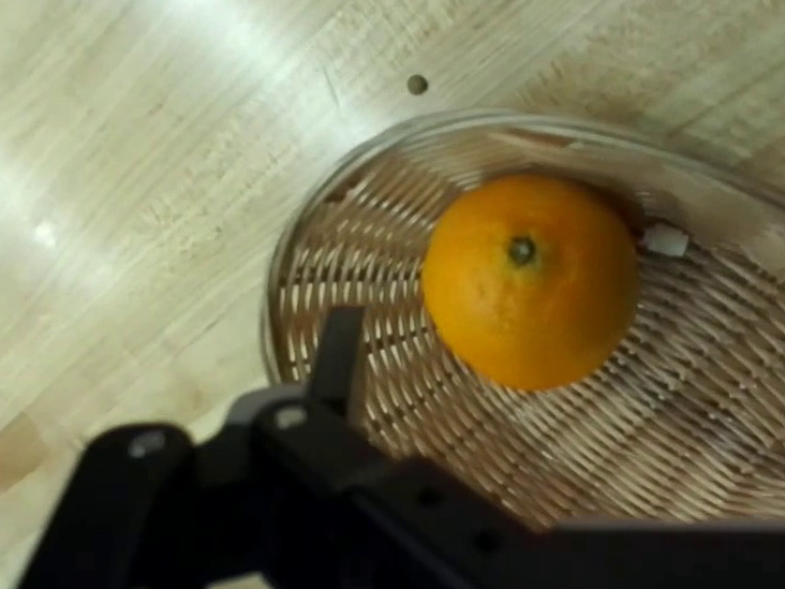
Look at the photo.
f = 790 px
Determine the physical width of the orange.
5.7 centimetres
how far away is the orange from the camera in this shot
19.2 centimetres
